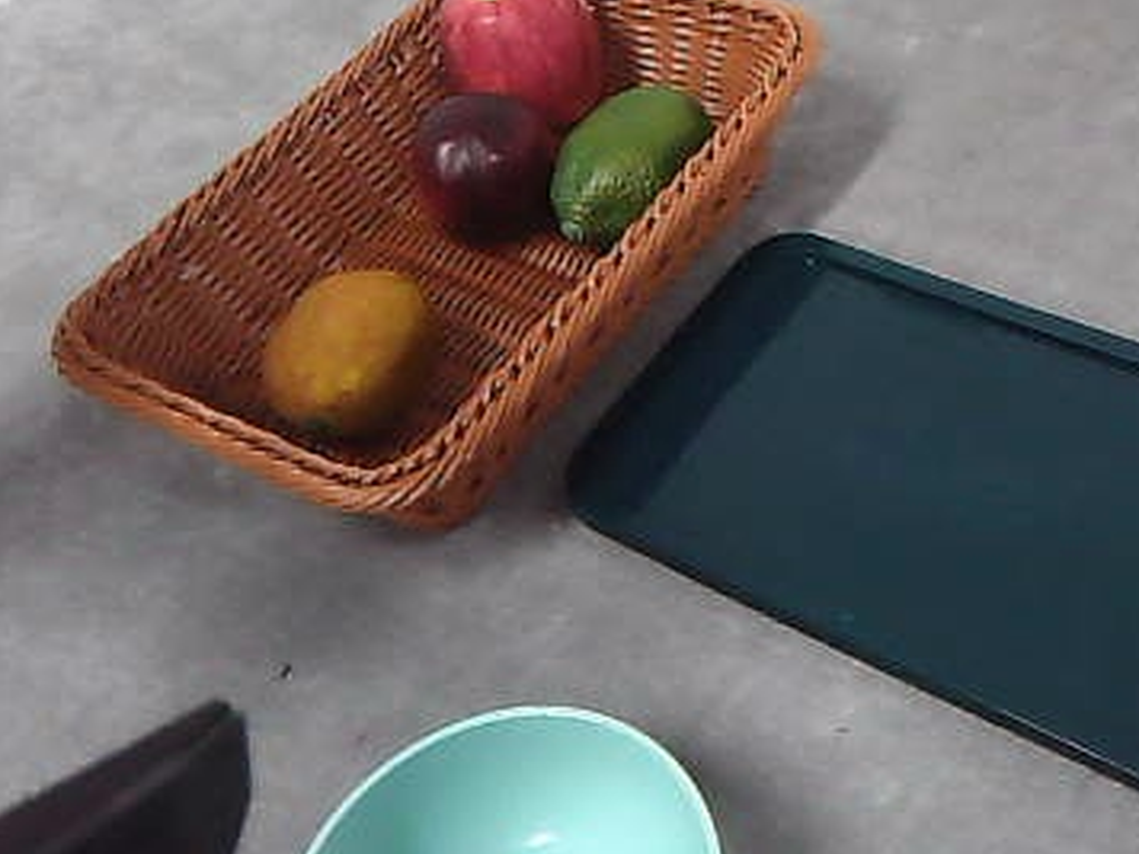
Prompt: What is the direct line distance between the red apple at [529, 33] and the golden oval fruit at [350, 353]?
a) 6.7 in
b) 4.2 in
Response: a)

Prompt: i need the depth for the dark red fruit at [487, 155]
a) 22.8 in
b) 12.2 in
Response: a)

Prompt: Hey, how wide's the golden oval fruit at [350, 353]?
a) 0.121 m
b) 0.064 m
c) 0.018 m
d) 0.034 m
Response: b)

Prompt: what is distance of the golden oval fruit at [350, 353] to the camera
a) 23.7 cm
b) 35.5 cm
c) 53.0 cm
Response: c)

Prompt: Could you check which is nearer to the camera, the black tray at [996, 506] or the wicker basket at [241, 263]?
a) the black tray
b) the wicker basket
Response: a)

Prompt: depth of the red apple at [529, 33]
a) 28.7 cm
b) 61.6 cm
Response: b)

